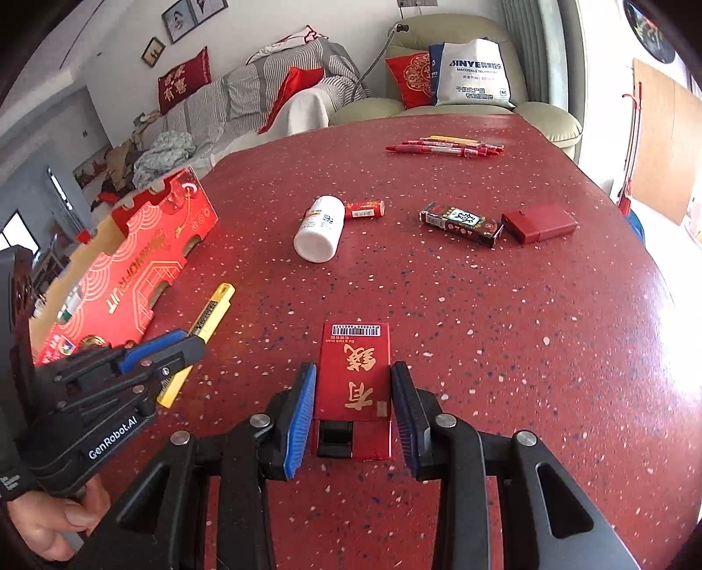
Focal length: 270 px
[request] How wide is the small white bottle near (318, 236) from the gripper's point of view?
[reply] 3.0 cm
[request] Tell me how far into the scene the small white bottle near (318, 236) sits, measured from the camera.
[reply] 19.2 cm
